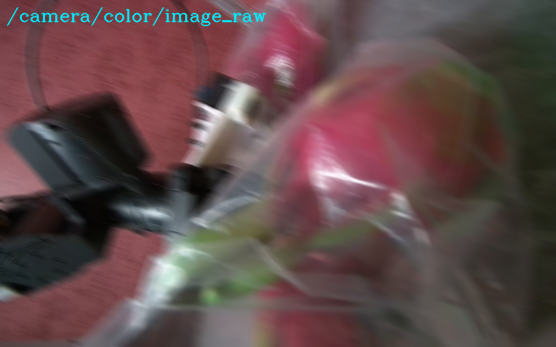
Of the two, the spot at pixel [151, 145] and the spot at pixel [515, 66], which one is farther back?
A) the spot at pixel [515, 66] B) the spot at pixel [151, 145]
B) the spot at pixel [151, 145]
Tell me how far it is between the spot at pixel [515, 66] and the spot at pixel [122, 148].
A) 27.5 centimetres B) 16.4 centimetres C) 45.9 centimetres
A) 27.5 centimetres
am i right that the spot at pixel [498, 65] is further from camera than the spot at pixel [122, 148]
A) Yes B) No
B) No
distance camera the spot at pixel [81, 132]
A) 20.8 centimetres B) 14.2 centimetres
B) 14.2 centimetres
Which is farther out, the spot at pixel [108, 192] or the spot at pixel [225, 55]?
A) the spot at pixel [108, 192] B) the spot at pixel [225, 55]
B) the spot at pixel [225, 55]
